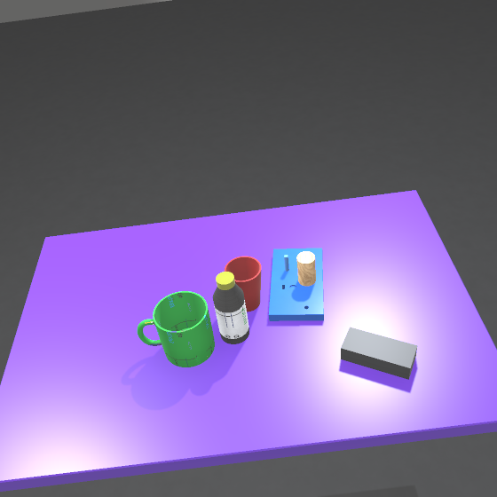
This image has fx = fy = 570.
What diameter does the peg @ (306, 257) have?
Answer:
1.3 inches.
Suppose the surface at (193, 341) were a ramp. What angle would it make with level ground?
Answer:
89 degrees.
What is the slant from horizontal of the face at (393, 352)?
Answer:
0 degrees.
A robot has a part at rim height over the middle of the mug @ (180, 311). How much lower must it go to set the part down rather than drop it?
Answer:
3.6 inches.
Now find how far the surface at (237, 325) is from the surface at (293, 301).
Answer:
5.0 inches.
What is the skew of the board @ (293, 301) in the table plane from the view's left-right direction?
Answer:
85 degrees.
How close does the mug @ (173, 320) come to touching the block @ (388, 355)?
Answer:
8.5 inches.
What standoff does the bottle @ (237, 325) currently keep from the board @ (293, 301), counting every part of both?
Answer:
1.5 inches.
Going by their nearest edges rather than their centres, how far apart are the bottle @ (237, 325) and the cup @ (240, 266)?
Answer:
0.6 inches.
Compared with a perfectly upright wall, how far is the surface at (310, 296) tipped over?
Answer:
90 degrees.
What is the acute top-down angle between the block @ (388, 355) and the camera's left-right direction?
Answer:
25 degrees.
